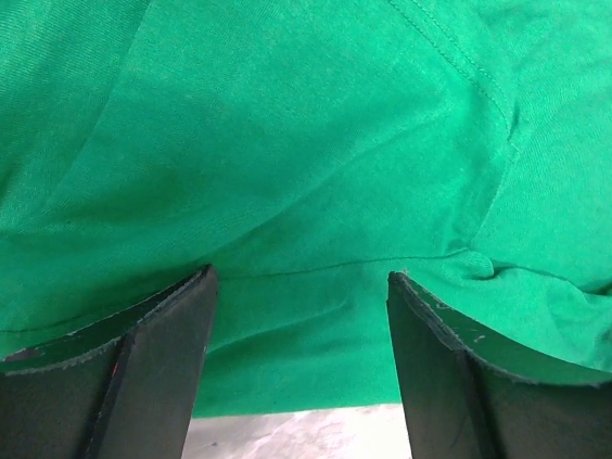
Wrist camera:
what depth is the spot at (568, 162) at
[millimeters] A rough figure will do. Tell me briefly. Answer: Around 234 mm.
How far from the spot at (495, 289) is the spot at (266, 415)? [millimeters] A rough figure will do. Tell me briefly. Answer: ~140 mm
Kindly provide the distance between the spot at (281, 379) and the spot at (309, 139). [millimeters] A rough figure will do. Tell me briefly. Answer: Roughly 100 mm in a straight line.
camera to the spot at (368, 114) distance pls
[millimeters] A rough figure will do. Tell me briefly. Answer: 163 mm or so.
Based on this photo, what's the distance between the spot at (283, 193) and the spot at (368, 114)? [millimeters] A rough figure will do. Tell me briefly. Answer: ~45 mm
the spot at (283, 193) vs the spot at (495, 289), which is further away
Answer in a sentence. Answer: The more distant is the spot at (495, 289).
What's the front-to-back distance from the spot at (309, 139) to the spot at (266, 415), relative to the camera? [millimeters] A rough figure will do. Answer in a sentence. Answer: The spot at (266, 415) is 32 mm farther back.
